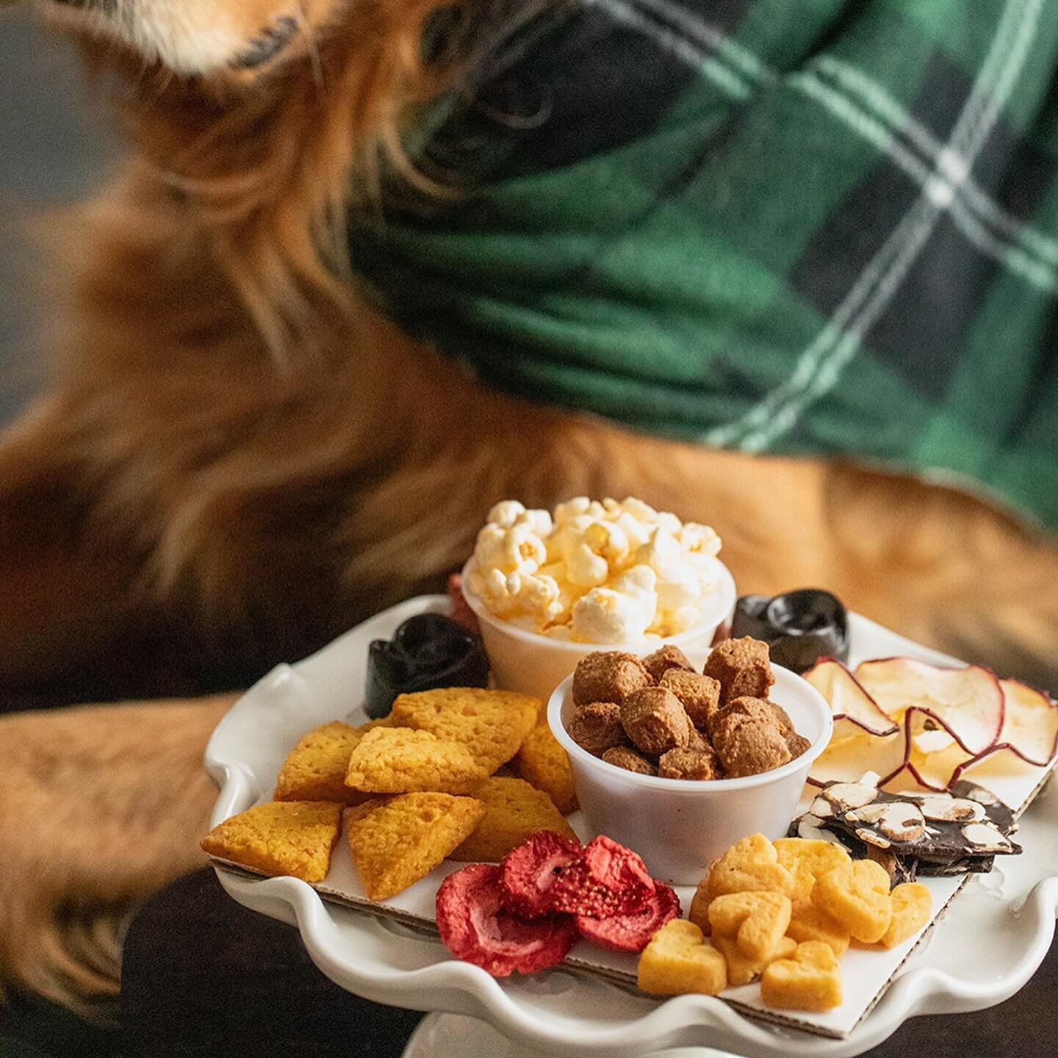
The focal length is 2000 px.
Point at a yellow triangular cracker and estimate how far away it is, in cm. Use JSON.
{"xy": [472, 719], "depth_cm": 53.0}
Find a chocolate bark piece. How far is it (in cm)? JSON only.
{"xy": [920, 820], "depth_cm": 49.2}
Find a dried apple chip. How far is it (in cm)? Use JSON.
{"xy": [939, 697], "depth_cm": 55.1}
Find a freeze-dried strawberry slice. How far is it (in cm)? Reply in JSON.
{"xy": [497, 926], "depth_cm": 47.1}
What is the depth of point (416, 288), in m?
0.723
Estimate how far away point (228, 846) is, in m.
0.491
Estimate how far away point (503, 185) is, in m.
0.709
